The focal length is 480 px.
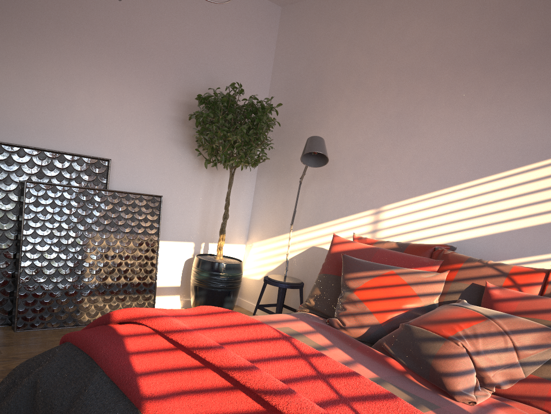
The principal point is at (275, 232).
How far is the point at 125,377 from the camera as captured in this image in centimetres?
164

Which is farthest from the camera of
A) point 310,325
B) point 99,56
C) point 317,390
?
point 99,56

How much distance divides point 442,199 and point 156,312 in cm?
209

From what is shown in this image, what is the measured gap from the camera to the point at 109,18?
11.6 feet

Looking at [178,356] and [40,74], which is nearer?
[178,356]

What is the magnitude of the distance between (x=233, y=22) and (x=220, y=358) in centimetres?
349

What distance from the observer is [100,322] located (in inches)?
89.3

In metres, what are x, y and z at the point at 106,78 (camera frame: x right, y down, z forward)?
(-1.28, -1.16, 3.59)

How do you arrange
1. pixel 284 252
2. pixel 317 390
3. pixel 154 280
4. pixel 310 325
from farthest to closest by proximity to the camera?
1. pixel 284 252
2. pixel 154 280
3. pixel 310 325
4. pixel 317 390

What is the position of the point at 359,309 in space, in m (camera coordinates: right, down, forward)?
(0.45, 0.40, 2.54)

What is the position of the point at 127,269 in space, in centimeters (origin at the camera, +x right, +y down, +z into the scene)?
(-115, 28, 371)

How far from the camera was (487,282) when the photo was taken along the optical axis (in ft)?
8.24

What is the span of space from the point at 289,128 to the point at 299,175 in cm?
47

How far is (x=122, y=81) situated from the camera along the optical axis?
3.67 m

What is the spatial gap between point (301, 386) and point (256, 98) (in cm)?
276

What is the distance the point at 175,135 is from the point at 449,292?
2562 millimetres

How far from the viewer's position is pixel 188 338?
173 cm

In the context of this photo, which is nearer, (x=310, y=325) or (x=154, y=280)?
(x=310, y=325)

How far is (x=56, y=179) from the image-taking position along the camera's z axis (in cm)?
340

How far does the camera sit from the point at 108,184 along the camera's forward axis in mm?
3637

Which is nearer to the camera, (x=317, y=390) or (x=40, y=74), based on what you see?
(x=317, y=390)

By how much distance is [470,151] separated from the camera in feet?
10.1

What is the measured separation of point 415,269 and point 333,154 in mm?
1512
